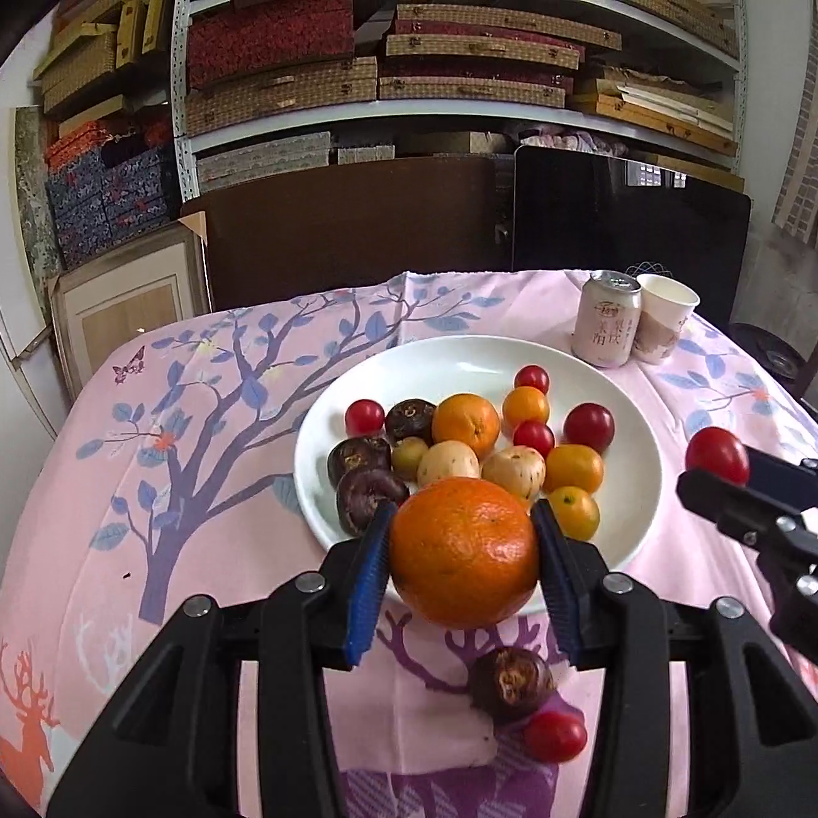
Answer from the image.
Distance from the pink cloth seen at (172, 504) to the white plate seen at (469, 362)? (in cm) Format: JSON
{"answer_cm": 28.4}
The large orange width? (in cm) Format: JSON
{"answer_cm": 4.0}
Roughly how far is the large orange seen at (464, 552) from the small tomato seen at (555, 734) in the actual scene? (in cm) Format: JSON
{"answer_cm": 12.4}
